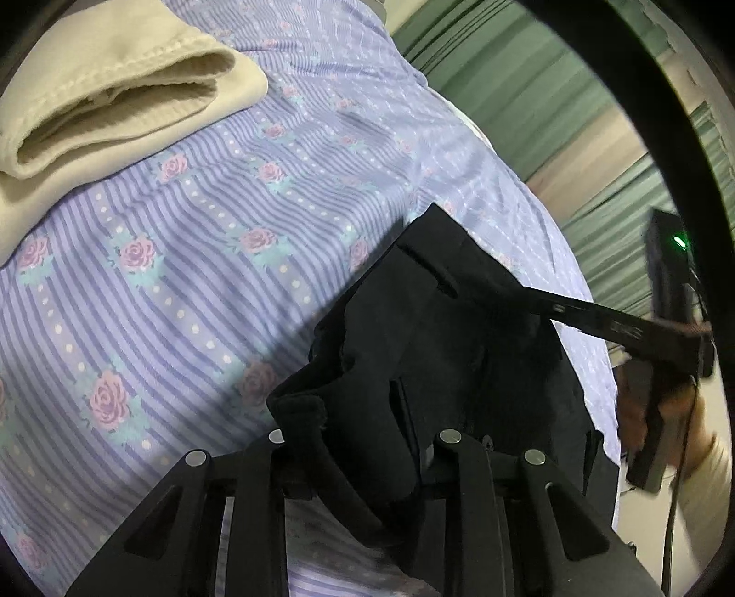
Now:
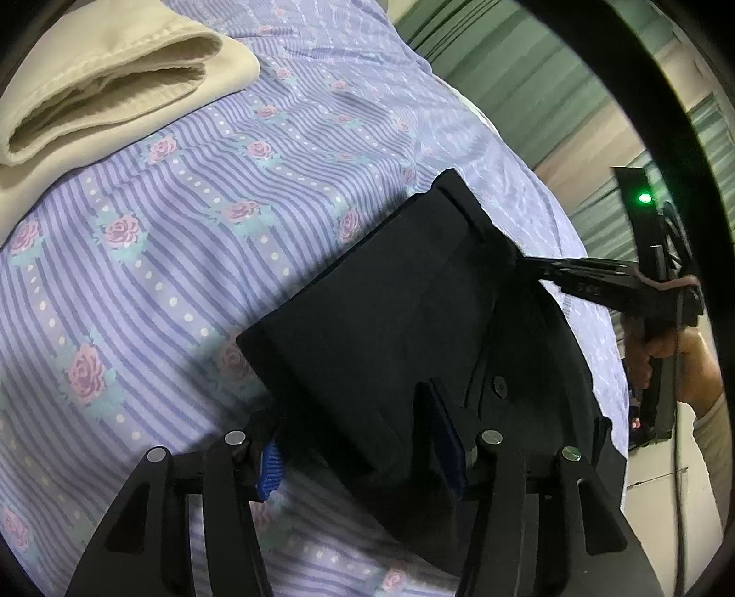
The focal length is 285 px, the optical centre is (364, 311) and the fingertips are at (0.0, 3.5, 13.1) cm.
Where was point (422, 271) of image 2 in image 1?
[418, 296]
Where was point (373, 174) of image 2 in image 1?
[380, 201]
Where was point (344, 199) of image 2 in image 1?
[354, 227]
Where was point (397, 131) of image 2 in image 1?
[400, 152]
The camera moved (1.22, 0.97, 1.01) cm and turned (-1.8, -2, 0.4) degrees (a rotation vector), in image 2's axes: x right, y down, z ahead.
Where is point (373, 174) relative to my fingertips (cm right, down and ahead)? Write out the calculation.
In image 1: (380, 201)
Lens distortion: small
With the camera's turn undone = (380, 201) rotated by (1.8, 2, -0.4) degrees = (389, 190)
Disparity in x = 389 - 373 = 16 px
Pixels from centre = 389 - 364 = 25 px
Depth = (focal length × move right - pixels from centre × move ahead) / disparity = (285 × 1.22 - 25 × 1.01) / 16 = (347.7 - 25.25) / 16 = 322.45 / 16 = 20.2 cm
Right of the camera ≈ 0.7 cm
Down from the camera ≈ -10.6 cm
Offset = (right, down, depth) - fingertips = (0.7, -10.6, 20.2) - (0.0, 3.5, 13.1) = (0.7, -14.1, 7.1) cm
Is that point where the fingertips would close? no
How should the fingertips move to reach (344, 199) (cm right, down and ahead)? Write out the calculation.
In image 1: (354, 227)
Lens distortion: small
With the camera's turn undone = (354, 227) rotated by (1.8, 2, -0.4) degrees = (363, 217)
Disparity in x = 363 - 344 = 19 px
Pixels from centre = 363 - 364 = -1 px
Depth = (focal length × move right - pixels from centre × move ahead) / disparity = (285 × 1.22 - (-1) × 1.01) / 19 = (347.7 - (-1.01)) / 19 = 348.71 / 19 = 18.4 cm
Right of the camera ≈ -1.4 cm
Down from the camera ≈ -7.7 cm
Offset = (right, down, depth) - fingertips = (-1.4, -7.7, 18.4) - (0.0, 3.5, 13.1) = (-1.4, -11.2, 5.3) cm
Is that point where the fingertips would close? no
